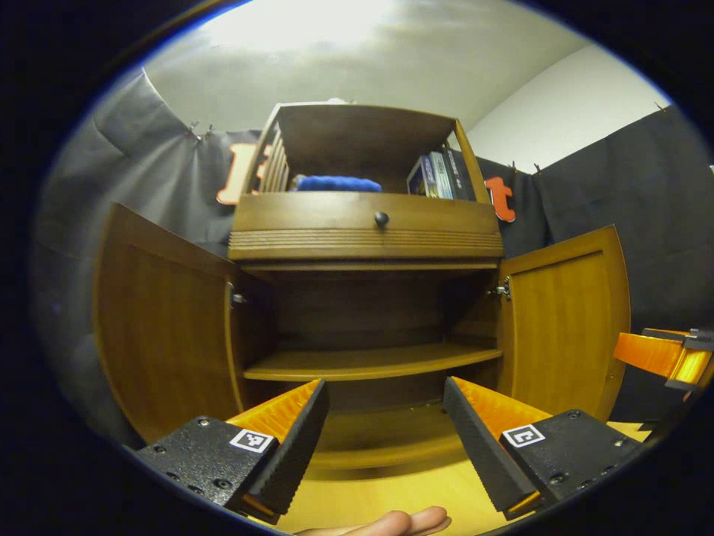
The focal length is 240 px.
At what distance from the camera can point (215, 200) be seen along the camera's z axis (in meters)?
0.745

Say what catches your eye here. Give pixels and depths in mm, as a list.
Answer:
- brown wooden shoe cabinet [365, 238]: 406 mm
- blue cloth [338, 182]: 462 mm

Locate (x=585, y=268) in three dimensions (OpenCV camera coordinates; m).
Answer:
(0.324, -0.001, 0.221)

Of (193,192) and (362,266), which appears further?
(193,192)

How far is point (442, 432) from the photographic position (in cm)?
47.2

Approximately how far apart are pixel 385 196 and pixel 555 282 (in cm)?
35.7

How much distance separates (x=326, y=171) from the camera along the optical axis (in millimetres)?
837

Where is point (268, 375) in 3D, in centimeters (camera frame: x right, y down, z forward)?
(-16.0, 21.0, 35.6)

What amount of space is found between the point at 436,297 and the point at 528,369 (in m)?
0.447

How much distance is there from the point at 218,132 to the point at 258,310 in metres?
0.956

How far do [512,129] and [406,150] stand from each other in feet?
4.277

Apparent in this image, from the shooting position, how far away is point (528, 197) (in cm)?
100.1

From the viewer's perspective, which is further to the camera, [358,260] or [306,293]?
[306,293]

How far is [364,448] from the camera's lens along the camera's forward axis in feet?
1.441

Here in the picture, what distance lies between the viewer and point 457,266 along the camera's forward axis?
16.74 inches

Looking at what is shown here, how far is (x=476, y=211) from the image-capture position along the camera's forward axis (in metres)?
0.451

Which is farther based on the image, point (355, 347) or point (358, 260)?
point (355, 347)

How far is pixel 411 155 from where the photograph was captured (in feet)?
2.515
